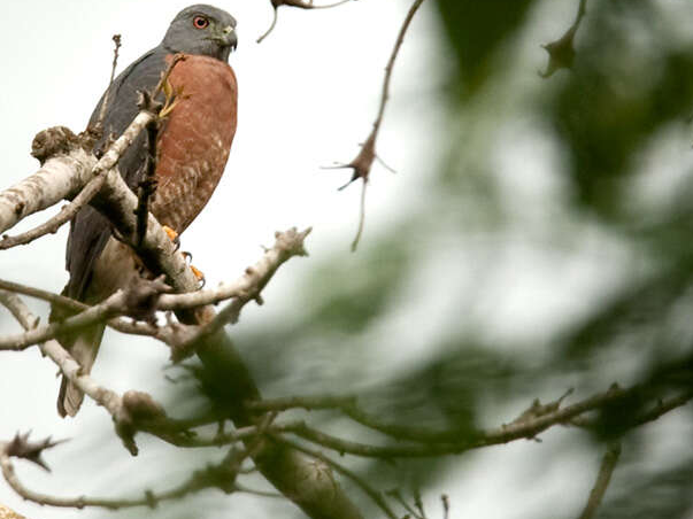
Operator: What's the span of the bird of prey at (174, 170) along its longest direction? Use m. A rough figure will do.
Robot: 0.3 m
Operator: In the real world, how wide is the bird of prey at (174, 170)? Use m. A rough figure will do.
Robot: 0.1 m
